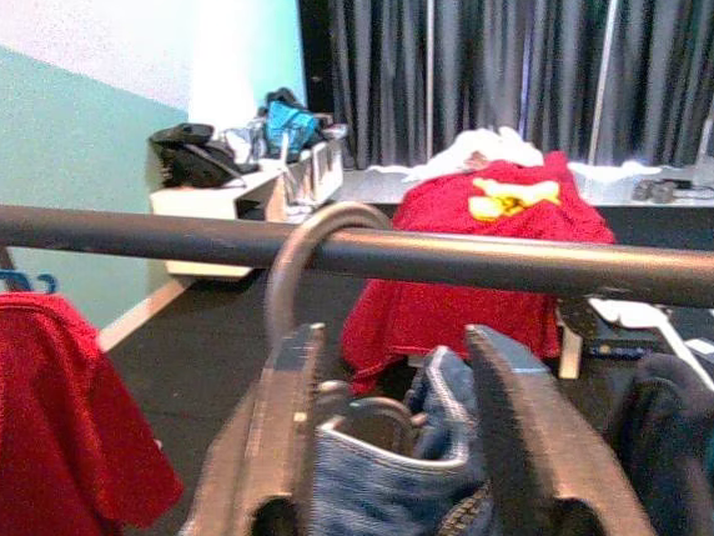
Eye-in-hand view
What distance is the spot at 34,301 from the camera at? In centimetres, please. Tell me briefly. 35.7 centimetres.
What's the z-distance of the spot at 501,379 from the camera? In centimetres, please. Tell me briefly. 8.7 centimetres from the camera.
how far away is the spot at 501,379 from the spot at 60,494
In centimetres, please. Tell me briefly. Around 37.9 centimetres.
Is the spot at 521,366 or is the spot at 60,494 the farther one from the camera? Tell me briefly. The spot at 60,494 is the more distant one.
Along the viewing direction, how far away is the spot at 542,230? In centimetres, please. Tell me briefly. 124.7 centimetres from the camera.
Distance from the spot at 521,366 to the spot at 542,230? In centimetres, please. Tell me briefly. Approximately 123.8 centimetres.
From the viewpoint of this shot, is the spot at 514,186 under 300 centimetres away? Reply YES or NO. YES
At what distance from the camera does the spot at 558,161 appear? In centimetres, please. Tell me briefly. Roughly 175.3 centimetres.
